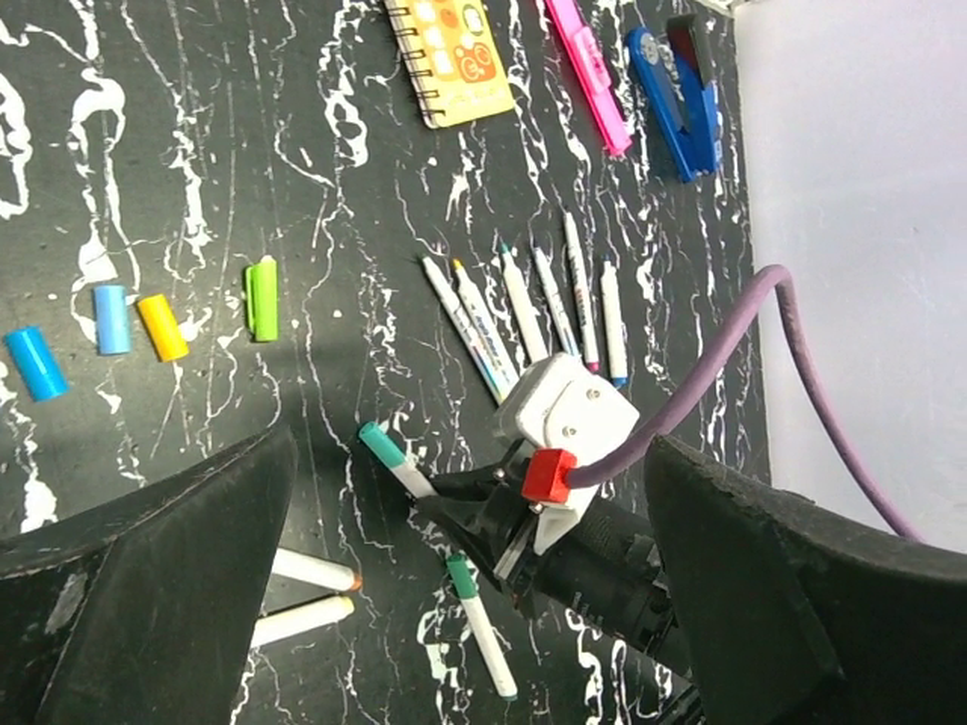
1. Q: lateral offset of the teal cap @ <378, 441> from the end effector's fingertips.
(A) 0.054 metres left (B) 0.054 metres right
A
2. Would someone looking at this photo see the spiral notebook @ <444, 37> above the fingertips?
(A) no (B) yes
B
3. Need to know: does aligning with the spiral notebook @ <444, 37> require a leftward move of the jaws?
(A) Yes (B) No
A
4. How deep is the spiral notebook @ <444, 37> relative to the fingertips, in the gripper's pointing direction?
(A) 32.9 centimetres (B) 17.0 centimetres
A
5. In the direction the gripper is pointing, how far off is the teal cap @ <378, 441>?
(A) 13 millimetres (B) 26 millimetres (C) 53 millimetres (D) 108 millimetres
D
